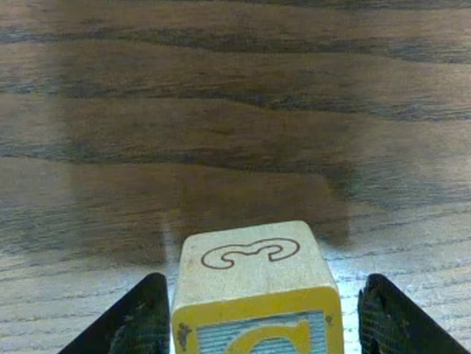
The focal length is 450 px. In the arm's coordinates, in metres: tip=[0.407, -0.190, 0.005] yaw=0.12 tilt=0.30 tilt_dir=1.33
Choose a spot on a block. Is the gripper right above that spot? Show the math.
Block: pixel (255, 319)
Going straight down, the gripper lands at: (256, 299)
Error right in the image ~ -0.002 m
Error up in the image ~ 0.005 m (measured in the arm's xy plane; from this camera angle, the point appears below the landing spot)
Image right, in the arm's axes = (cos(yaw), sin(yaw)) = (cos(0.12), sin(0.12)) = (0.993, 0.120)
Image up, in the arm's axes = (-sin(yaw), cos(yaw)) = (-0.120, 0.993)
Move = error right * image right + error up * image up = -0.002 * (0.993, 0.120) + 0.005 * (-0.120, 0.993) = (-0.003, 0.005) m
Goal = tip + move = (0.407, -0.190) + (-0.003, 0.005) = (0.404, -0.185) m
Distance to move = sqrt((-0.003)**2 + 0.005**2) = 0.006 m
Lined up (within 0.02 m)? 0.006 < 0.02, so yes
